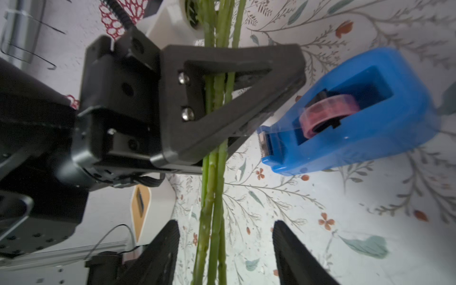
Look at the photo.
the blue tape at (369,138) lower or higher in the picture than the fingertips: higher
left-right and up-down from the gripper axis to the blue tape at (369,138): right by 8.6cm, up by 4.6cm
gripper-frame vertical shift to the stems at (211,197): up by 1.6cm
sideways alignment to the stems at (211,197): left by 0.9cm
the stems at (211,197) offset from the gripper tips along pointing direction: 0.8cm
